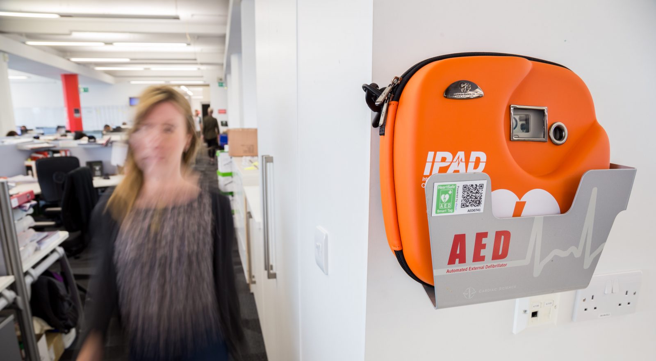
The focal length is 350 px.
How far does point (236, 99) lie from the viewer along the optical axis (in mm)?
7801

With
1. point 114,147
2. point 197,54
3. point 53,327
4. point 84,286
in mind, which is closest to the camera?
point 53,327

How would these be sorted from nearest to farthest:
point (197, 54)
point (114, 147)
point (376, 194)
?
point (376, 194) < point (114, 147) < point (197, 54)

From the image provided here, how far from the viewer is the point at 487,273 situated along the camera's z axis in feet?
1.67

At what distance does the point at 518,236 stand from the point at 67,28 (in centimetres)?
877

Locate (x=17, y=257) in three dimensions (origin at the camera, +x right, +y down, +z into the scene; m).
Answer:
(-1.60, 0.39, 1.79)

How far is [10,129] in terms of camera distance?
29.3 ft

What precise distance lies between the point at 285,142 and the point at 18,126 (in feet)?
62.9

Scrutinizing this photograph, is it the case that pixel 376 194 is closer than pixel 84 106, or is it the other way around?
pixel 376 194

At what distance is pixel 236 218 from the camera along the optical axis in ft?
12.5

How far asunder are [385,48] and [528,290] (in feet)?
1.42

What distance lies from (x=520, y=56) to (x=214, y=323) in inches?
48.4

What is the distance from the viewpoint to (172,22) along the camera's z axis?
7109 millimetres

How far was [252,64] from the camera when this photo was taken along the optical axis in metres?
4.55

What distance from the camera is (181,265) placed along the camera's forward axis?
122 centimetres

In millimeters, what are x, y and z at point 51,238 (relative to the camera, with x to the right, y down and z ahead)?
(-1802, 378, 2268)

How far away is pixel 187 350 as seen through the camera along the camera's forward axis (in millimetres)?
1212

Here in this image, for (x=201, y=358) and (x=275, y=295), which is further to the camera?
(x=275, y=295)

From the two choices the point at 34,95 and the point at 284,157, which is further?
the point at 34,95

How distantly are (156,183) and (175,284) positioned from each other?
0.37 m

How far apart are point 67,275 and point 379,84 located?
284cm

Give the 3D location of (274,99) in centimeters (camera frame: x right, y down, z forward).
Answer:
(-21, -32, 138)

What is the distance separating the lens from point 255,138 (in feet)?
12.6
